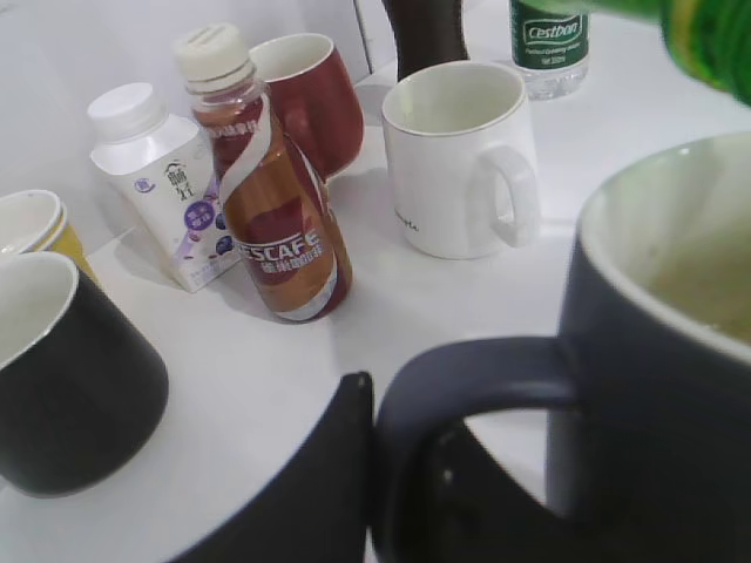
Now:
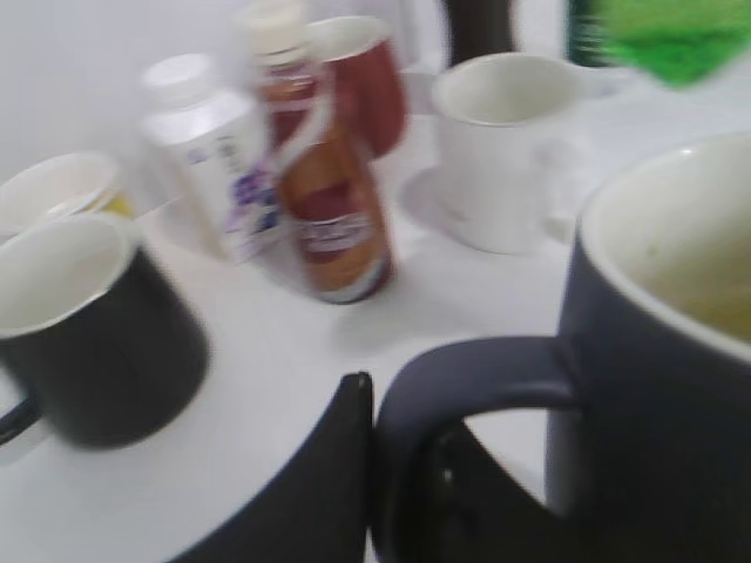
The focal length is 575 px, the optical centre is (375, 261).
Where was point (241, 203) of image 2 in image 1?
[195, 229]
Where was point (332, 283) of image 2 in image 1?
[290, 302]
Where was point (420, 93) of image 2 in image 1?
[375, 105]
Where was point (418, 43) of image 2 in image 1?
[369, 57]
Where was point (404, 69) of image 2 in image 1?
[359, 82]
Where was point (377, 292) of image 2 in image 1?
[336, 308]
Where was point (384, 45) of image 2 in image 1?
[332, 60]
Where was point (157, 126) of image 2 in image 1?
[104, 157]
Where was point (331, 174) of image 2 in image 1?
[279, 194]
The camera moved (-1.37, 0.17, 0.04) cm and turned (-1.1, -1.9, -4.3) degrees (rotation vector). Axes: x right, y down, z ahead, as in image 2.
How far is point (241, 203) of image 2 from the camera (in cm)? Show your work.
In image 1: (195, 229)
Lens distortion: small
Without the rotation = (195, 229) rotated by (1.1, 1.9, 4.3) degrees = (219, 206)
Parallax in x = 219 − 241 = -22 px
Pixels from centre = 219 − 375 = -156 px
Depth = (focal length × move right − pixels from centre × move ahead) / parallax = (575 × (-1.37) − (-156) × 0.04) / (-22) = (-787.75 − (-6.24)) / (-22) = -781.51 / (-22) = 35.5 cm
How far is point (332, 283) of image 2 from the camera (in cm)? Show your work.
In image 1: (290, 302)
Lens distortion: small
Without the rotation = (290, 302) rotated by (1.1, 1.9, 4.3) degrees = (307, 285)
Parallax in x = 307 − 332 = -25 px
Pixels from centre = 307 − 375 = -68 px
Depth = (focal length × move right − pixels from centre × move ahead) / parallax = (575 × (-1.37) − (-68) × 0.04) / (-25) = (-787.75 − (-2.72)) / (-25) = -785.03 / (-25) = 31.4 cm
